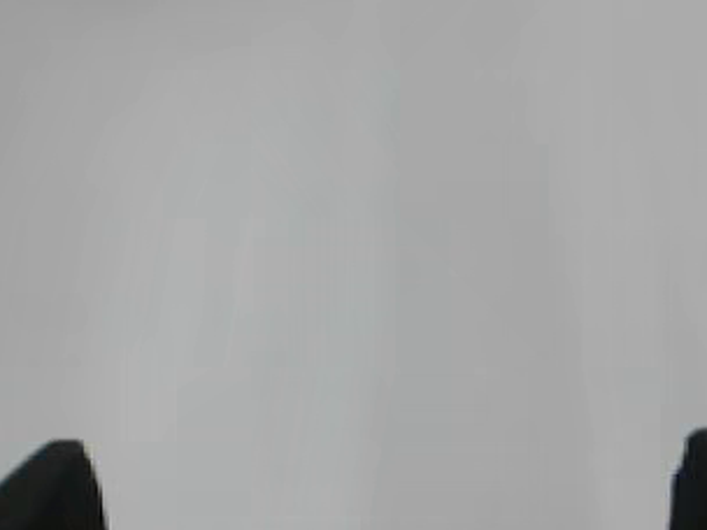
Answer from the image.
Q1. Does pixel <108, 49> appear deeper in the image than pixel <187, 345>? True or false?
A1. true

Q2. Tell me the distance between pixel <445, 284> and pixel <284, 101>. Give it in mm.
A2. 92 millimetres

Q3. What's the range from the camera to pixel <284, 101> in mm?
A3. 387 millimetres

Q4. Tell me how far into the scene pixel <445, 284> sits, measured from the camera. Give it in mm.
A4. 341 millimetres

